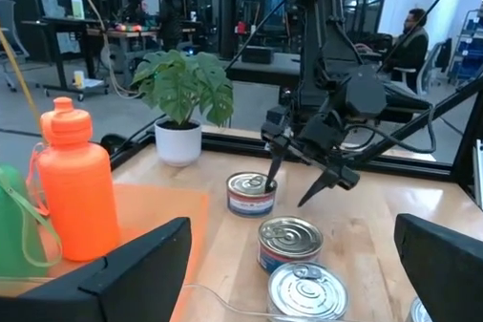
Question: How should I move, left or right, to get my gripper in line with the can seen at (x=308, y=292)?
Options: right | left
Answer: right

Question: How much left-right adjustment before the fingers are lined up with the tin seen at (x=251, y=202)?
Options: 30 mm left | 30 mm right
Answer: 30 mm left

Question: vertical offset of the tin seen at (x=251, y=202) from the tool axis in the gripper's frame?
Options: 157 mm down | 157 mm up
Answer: 157 mm down

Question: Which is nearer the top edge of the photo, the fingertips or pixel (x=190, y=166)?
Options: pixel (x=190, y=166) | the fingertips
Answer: pixel (x=190, y=166)

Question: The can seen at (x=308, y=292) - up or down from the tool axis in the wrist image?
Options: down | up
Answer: down

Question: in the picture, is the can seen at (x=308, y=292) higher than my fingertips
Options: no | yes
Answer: no

